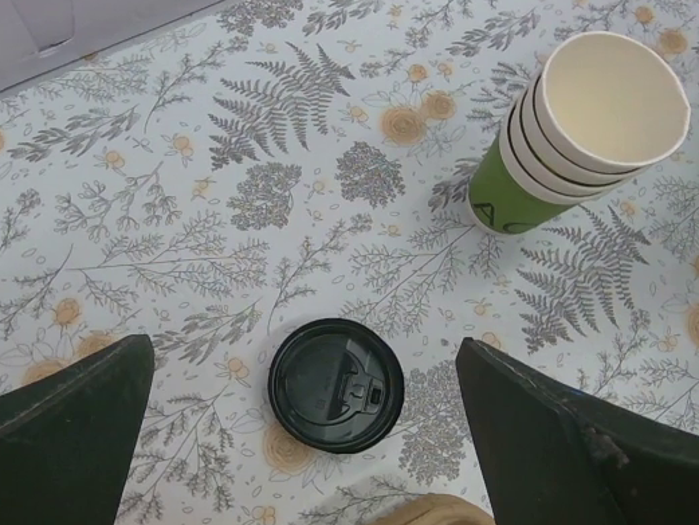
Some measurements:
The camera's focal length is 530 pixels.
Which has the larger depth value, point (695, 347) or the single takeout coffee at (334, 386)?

point (695, 347)

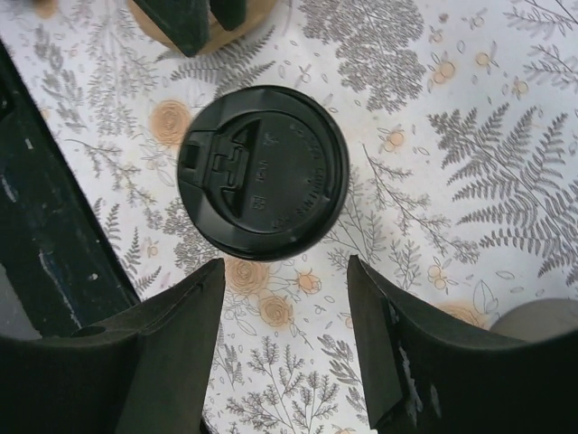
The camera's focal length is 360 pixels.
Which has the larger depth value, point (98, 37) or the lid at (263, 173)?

point (98, 37)

